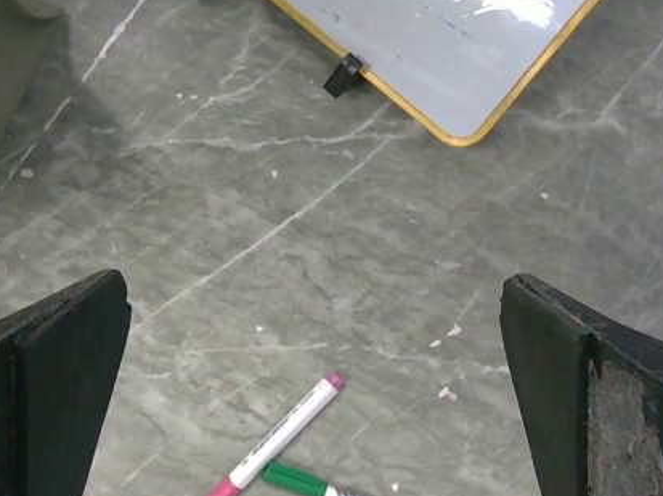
[INFO] forward gripper travel left to the green marker at (278, 475): 3.9 cm
[INFO] jaw tip to the pink-tipped marker at (313, 403) distance: 27.8 cm
[INFO] the green marker at (278, 475) left-right offset relative to the gripper: left 3.4 cm
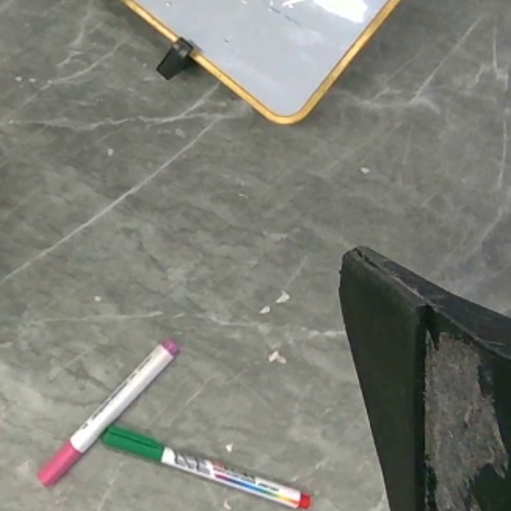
[INFO] forward gripper travel left to the green marker at (118, 438): 4.4 cm
[INFO] jaw tip to the pink-tipped marker at (115, 405) distance: 29.3 cm
[INFO] the green marker at (118, 438) left-right offset relative to the gripper: left 3.8 cm
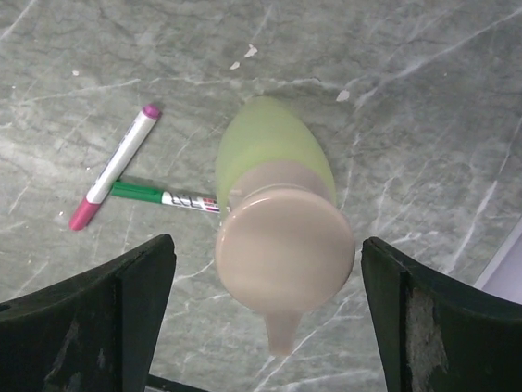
[INFO] forward gripper travel left to the pink-tipped marker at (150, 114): 13.9 cm
[INFO] the pink-tipped marker left-right offset relative to the gripper: left 9.6 cm
